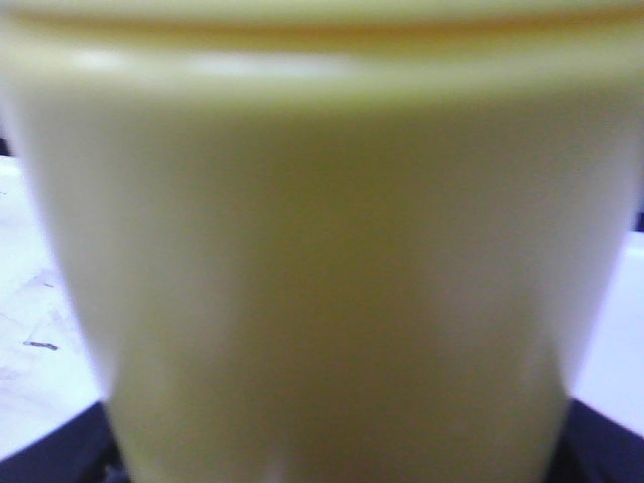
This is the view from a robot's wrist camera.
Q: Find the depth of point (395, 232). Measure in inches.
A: 2.5 inches.
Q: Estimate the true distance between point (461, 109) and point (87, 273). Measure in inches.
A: 4.9 inches.
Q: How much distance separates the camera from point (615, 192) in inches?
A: 5.0 inches.
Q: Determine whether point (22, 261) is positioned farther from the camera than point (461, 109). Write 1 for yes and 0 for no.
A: 1
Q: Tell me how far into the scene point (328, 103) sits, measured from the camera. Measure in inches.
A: 2.9 inches.
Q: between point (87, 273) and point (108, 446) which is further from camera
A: Point (87, 273).
